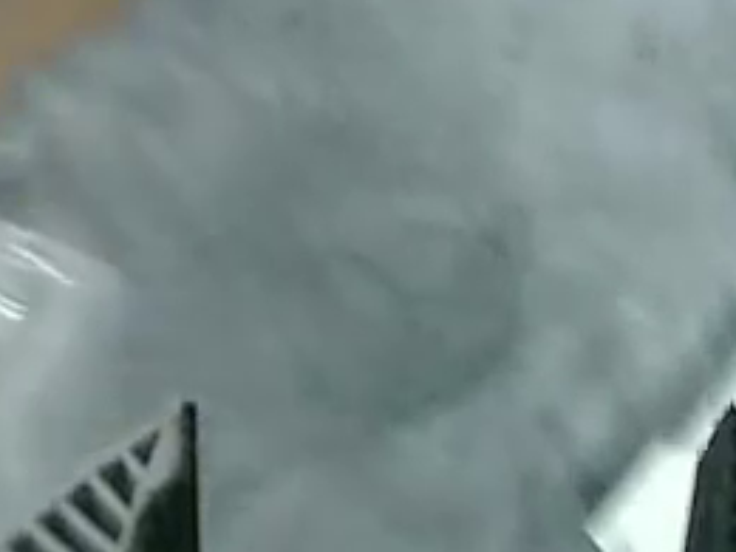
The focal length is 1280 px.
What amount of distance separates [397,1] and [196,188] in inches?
2.14

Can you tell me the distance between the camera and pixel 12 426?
0.701 ft

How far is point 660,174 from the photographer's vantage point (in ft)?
0.760

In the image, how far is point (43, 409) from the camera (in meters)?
0.215

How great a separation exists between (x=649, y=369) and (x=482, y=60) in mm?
66

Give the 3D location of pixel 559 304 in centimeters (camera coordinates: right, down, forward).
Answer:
(3.3, 0.5, 22.2)

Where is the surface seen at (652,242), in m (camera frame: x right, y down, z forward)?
(0.050, -0.006, 0.227)

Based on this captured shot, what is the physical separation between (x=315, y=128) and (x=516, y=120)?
3.7 cm

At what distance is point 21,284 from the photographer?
0.222 metres

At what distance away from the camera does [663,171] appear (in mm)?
232

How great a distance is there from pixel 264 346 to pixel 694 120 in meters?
0.089

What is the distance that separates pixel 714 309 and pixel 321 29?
0.089 m

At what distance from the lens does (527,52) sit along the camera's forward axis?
0.240 m

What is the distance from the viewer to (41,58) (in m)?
0.225

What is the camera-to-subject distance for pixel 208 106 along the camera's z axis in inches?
9.28

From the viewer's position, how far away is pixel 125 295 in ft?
0.729

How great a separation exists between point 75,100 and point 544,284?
9.3 centimetres

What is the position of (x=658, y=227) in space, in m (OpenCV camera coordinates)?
(0.052, -0.009, 0.228)
